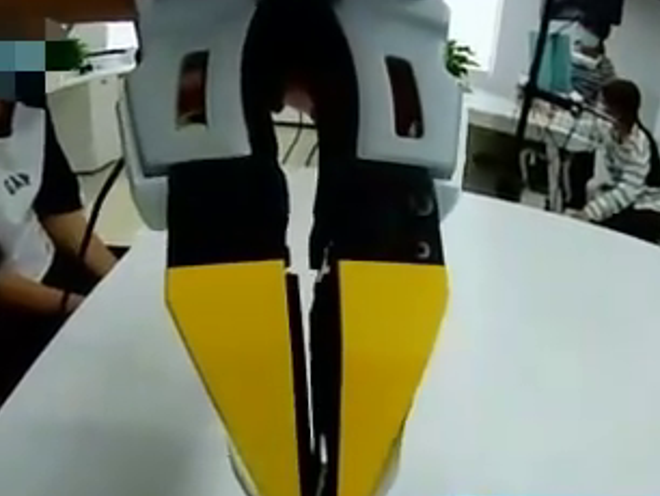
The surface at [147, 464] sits 187 millimeters from the camera.
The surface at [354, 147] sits 93 millimeters from the camera.
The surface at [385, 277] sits 80 millimeters from the camera.
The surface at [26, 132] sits 611 millimeters from the camera.
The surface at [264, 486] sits 66 millimeters from the camera.
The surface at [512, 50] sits 3666 millimeters from the camera.
